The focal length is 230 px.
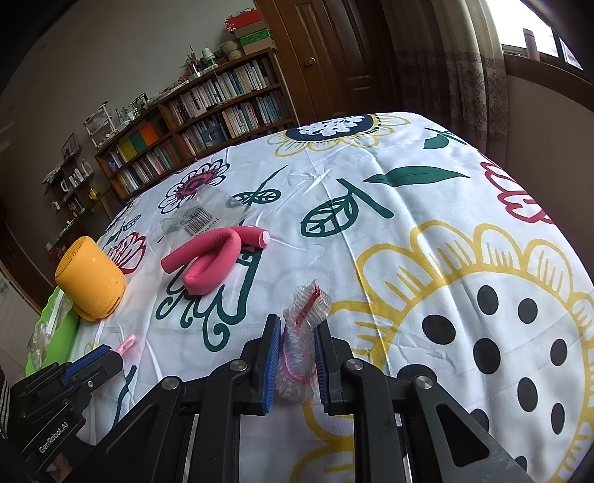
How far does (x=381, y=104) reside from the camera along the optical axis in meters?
1.304

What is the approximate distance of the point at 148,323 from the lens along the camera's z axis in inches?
6.57

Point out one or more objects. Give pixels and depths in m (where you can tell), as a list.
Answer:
- barcode [201,216]: 0.239 m
- bent pink foam roller [215,256]: 0.180 m
- green leaf-shaped tray [56,334]
- yellow cylindrical speaker [91,279]

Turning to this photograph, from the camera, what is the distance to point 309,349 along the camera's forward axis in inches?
4.49

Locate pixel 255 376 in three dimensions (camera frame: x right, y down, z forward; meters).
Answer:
(-0.016, 0.041, 0.074)

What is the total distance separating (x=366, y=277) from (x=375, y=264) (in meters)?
0.012

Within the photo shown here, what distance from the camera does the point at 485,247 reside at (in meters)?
0.122

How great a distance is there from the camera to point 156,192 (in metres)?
0.417

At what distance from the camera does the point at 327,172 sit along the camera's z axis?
239 millimetres

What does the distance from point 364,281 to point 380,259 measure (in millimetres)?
20

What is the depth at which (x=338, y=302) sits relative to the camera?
13.4 centimetres

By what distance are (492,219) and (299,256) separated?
163 mm

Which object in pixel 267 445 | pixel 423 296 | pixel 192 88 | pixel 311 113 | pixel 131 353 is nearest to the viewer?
pixel 267 445

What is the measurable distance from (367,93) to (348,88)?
0.486 feet

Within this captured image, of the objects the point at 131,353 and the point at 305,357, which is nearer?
the point at 305,357

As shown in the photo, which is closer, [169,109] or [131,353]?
[131,353]

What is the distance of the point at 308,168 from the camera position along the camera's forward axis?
25.8 cm

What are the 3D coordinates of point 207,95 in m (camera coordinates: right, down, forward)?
(-0.601, -1.094, 1.121)
